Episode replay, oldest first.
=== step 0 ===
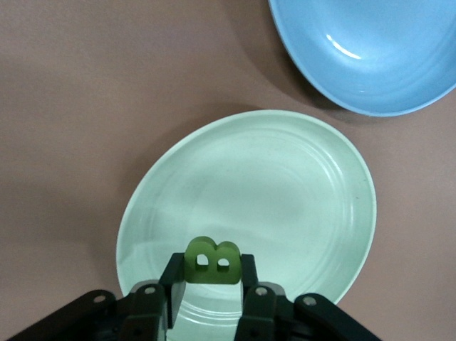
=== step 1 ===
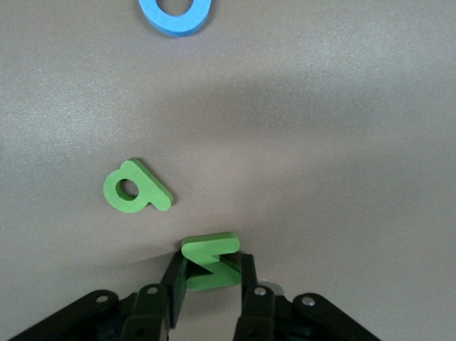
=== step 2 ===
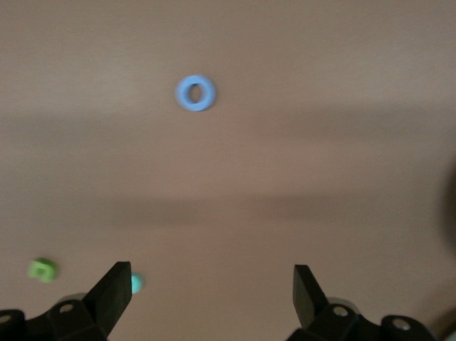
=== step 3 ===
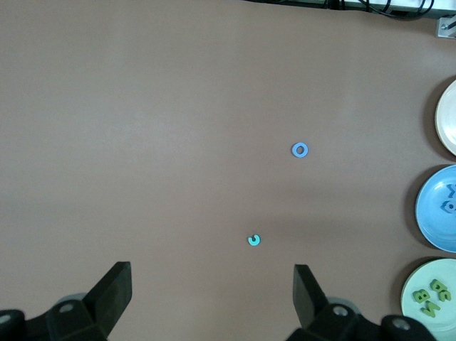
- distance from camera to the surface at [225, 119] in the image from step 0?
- About 16 cm.
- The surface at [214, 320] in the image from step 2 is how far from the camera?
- About 32 cm.
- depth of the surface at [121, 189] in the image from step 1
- About 14 cm.
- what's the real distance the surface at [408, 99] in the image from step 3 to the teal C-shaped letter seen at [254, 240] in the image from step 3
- About 47 cm.
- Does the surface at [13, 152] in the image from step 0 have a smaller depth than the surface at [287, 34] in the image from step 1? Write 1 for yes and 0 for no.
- 0
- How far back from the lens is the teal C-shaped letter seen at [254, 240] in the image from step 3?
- About 62 cm.
